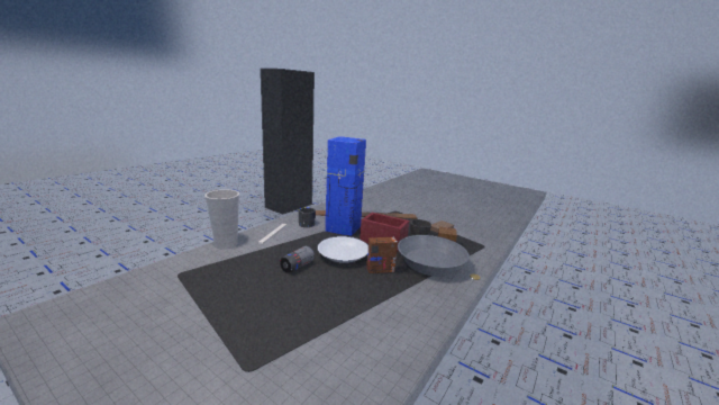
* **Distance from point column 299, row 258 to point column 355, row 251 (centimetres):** 13.7
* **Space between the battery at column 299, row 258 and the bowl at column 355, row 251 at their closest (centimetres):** 1.5
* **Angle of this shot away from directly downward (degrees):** 71
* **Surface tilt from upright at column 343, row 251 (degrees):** 87
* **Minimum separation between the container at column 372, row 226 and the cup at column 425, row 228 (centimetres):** 1.9
